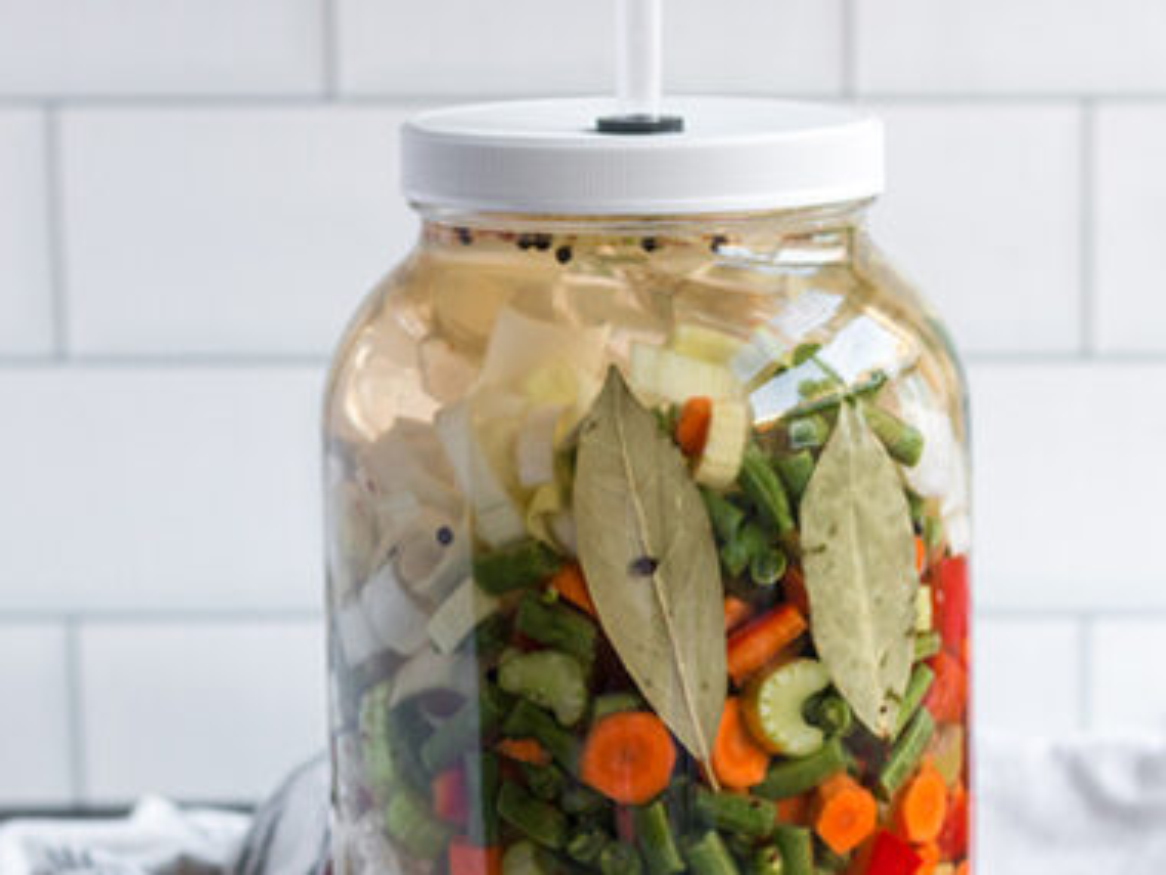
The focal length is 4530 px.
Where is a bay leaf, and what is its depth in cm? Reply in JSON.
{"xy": [652, 563], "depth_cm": 104.2}
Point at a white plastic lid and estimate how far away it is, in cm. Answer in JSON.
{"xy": [642, 158], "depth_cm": 102.9}
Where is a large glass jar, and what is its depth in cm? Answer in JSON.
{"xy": [648, 701], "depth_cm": 104.8}
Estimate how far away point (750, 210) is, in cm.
103.9
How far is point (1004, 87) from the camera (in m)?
1.449
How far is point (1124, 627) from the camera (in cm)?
149.5
